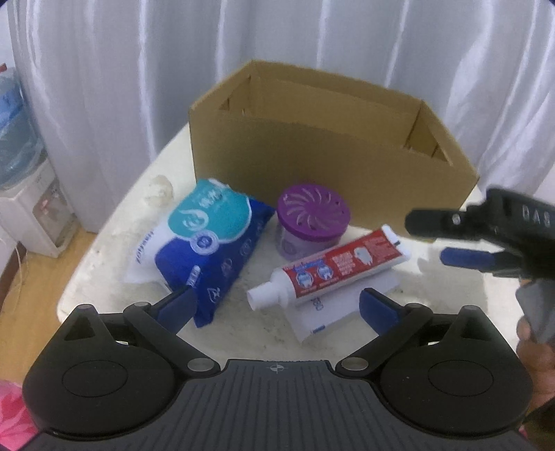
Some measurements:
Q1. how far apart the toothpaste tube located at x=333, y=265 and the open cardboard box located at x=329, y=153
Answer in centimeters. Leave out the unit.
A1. 10.4

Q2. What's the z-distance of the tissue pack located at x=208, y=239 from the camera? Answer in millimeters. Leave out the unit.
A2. 186

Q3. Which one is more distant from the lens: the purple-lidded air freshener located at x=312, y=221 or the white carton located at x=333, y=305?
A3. purple-lidded air freshener

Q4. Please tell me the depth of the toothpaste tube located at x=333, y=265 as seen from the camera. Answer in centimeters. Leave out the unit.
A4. 18.4

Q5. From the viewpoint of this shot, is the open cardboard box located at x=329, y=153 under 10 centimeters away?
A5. Nope

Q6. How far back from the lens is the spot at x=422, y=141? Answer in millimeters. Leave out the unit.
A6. 340

